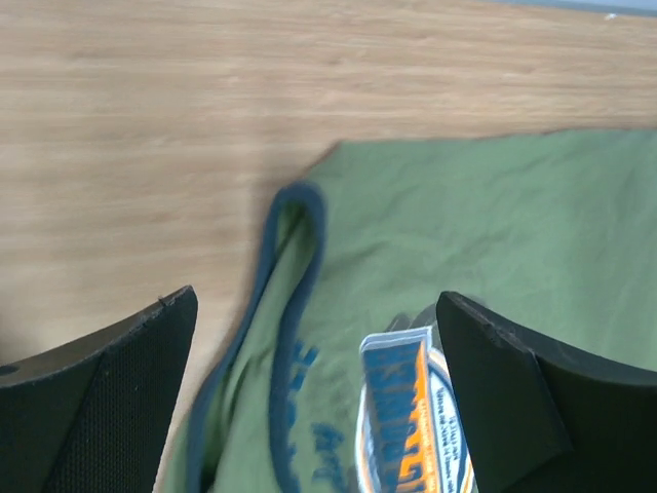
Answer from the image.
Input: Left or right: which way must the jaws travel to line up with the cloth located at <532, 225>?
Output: Right
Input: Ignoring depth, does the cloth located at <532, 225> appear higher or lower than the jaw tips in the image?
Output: Higher
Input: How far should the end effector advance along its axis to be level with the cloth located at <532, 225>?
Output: 13.9 cm
